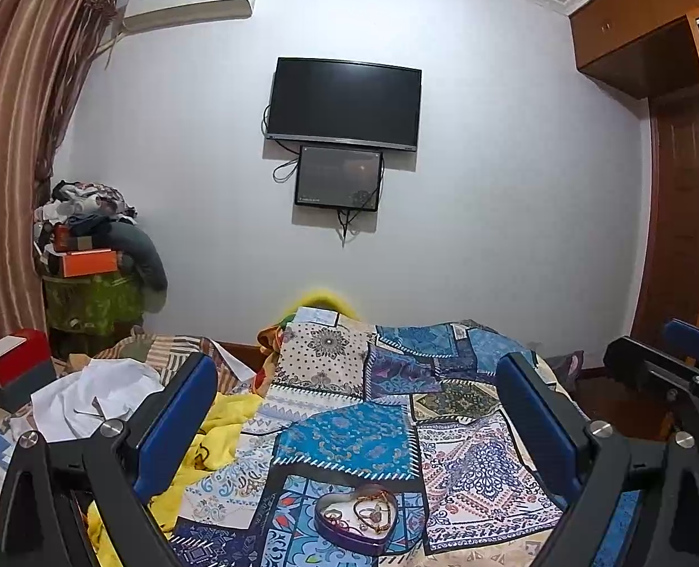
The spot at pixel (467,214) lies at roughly 1678 millimeters from the camera.
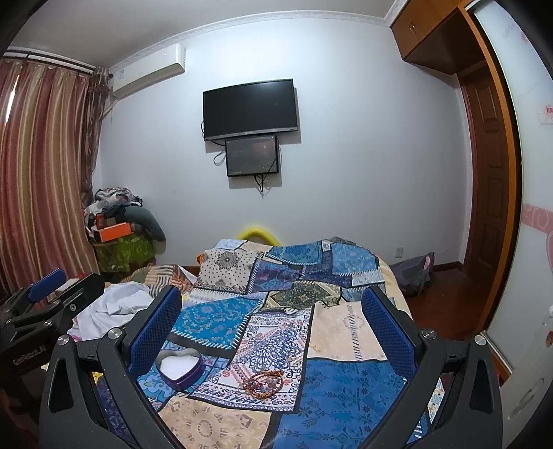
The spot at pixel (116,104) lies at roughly 1577 millimeters from the camera.
